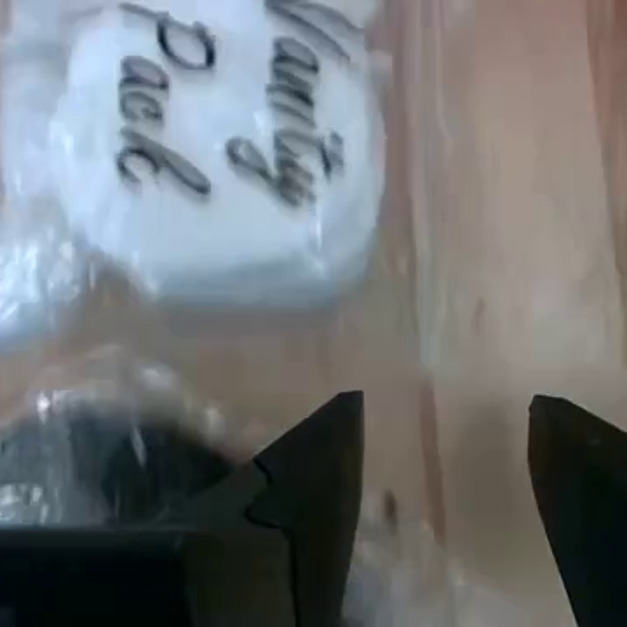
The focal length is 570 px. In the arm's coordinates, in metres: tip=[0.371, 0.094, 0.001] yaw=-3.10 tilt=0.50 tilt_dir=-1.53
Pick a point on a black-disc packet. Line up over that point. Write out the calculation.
Black-disc packet: pixel (63, 471)
Going straight down, the gripper lands at: (442, 411)
Gap right in the picture ≈ -0.081 m
Gap up in the picture ≈ -0.013 m
Picture right, in the arm's axes = (cos(yaw), sin(yaw)) = (cos(-3.10), sin(-3.10)) = (-0.999, -0.042)
Picture up, in the arm's axes = (-sin(yaw), cos(yaw)) = (0.042, -0.999)
Move = gap right × picture right + gap up × picture up = -0.081 × (-0.999, -0.042) + (-0.013) × (0.042, -0.999) = (0.080, 0.016) m
Target = tip + move = (0.371, 0.094) + (0.080, 0.016) = (0.451, 0.110) m
Distance to move = √(0.080² + 0.016²) = 0.082 m
Lined up to begin with (within 0.02 m)? 0.082 ≥ 0.02, so no
